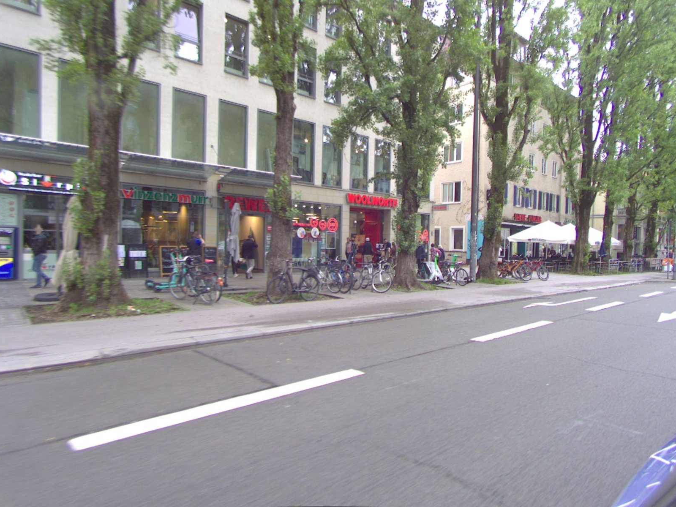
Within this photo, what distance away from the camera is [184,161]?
15405 mm

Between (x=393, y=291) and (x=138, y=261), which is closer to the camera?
(x=393, y=291)

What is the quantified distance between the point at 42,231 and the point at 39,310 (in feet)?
13.9

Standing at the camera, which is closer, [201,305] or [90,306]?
[90,306]

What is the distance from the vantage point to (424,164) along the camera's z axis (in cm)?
1420

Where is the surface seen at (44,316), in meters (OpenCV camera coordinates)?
(-5.78, 1.19, 8.12)

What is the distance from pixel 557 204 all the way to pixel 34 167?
41.0 metres

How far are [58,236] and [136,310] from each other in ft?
10.9

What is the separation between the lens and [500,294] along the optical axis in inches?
557

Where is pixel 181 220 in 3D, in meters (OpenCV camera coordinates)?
(-9.42, -1.90, 25.06)

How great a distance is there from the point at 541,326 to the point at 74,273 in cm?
970

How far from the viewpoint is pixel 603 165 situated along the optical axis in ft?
82.7

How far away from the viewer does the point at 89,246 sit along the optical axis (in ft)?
28.6

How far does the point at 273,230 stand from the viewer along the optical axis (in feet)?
39.2

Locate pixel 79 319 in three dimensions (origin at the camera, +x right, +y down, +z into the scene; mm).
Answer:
(-4746, 1167, 7595)

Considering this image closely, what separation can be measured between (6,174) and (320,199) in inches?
499

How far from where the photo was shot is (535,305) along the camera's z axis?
11.8m

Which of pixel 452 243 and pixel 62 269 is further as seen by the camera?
pixel 452 243

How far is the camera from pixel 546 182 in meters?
38.5

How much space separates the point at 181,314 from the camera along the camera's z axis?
8.55 m

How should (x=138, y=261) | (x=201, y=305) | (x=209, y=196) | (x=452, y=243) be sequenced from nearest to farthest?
1. (x=201, y=305)
2. (x=138, y=261)
3. (x=209, y=196)
4. (x=452, y=243)

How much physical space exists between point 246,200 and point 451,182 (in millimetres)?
20691

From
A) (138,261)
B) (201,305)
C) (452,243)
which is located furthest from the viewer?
(452,243)
